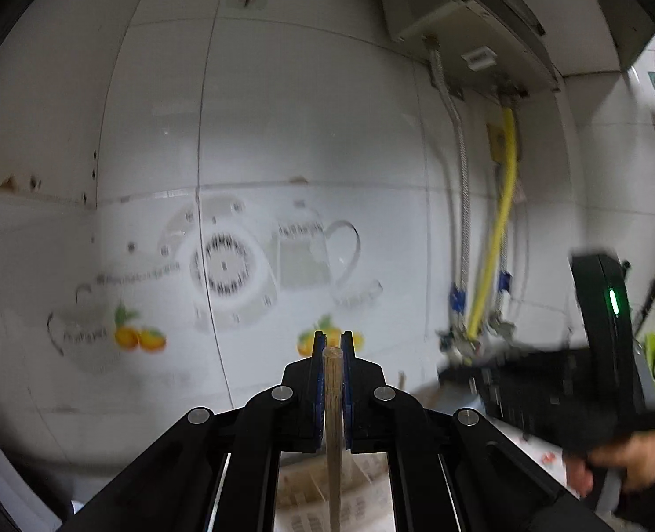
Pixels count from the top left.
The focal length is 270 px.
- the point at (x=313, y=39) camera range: 0.287 metres
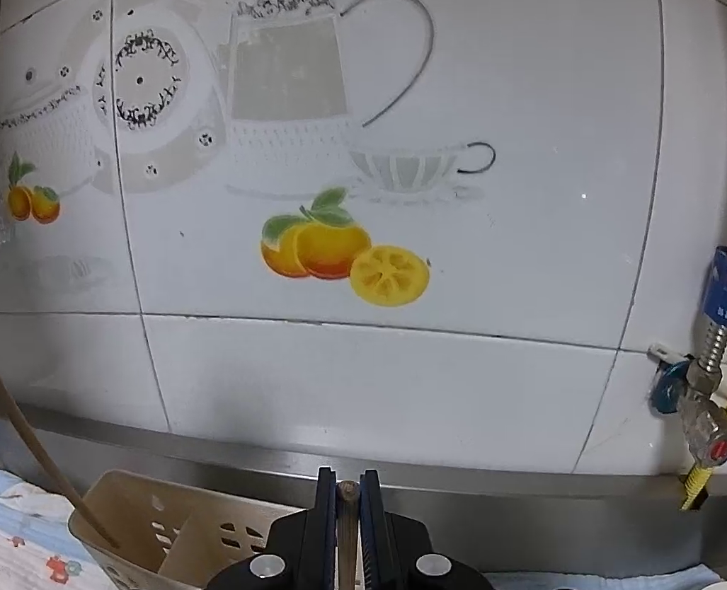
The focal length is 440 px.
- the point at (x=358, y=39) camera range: 0.208 metres
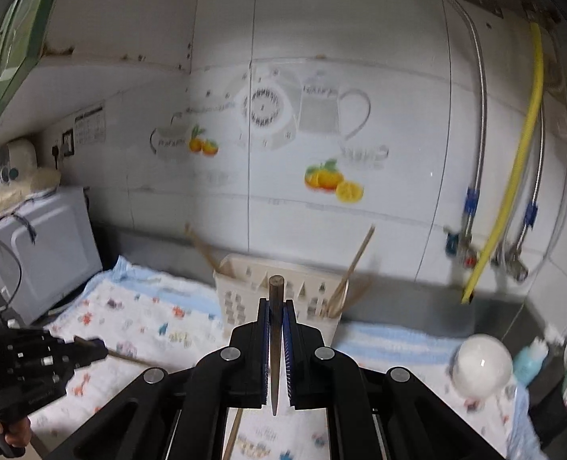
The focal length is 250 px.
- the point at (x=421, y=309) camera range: 0.410 metres
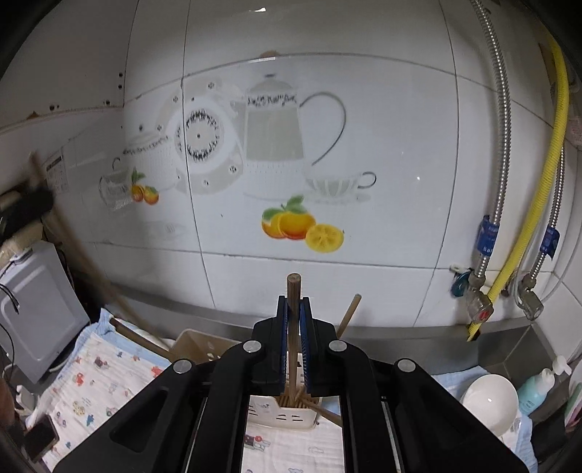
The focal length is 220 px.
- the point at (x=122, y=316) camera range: 0.421 metres
